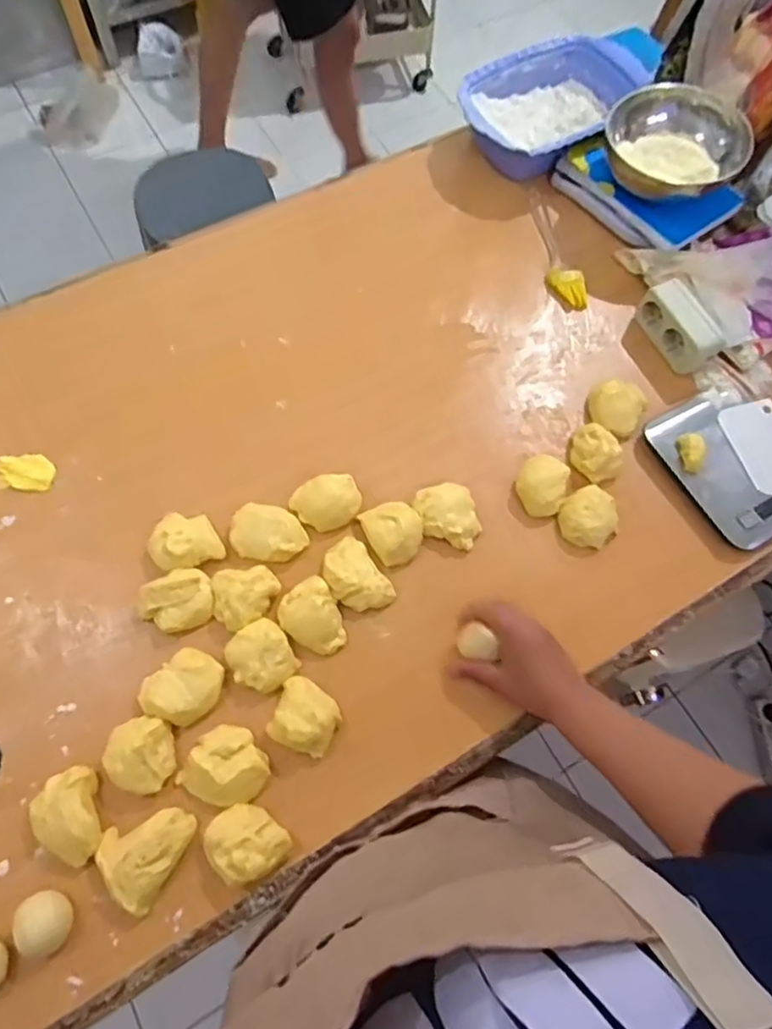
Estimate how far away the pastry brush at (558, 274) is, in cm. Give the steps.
Opposite edges: (528, 190), (588, 305)
True size across the view ~ 17.3 cm
Apparent size = sqrt((588 - 528)**2 + (305 - 190)**2) = 130 px
Focal length ~ 620 px
Depth = focal length * true size / apparent size = 620 * 17.3 / 130 = 82.5 cm
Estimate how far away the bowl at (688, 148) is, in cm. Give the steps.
Opposite edges: (605, 139), (754, 139)
True size across the view ~ 18.8 cm
Apparent size = 754 - 605 = 149 px
Depth = focal length * true size / apparent size = 620 * 18.8 / 149 = 78.2 cm
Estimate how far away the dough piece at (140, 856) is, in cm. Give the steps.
Opposite edges: (181, 808), (121, 907)
True size across the view ~ 9.9 cm
Apparent size = sqrt((181 - 121)**2 + (907 - 808)**2) = 116 px
Depth = focal length * true size / apparent size = 620 * 9.9 / 116 = 52.9 cm
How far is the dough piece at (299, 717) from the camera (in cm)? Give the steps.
Opposite edges: (317, 684), (286, 747)
True size across the view ~ 6.5 cm
Apparent size = sqrt((317 - 286)**2 + (747 - 684)**2) = 70 px
Depth = focal length * true size / apparent size = 620 * 6.5 / 70 = 57.6 cm
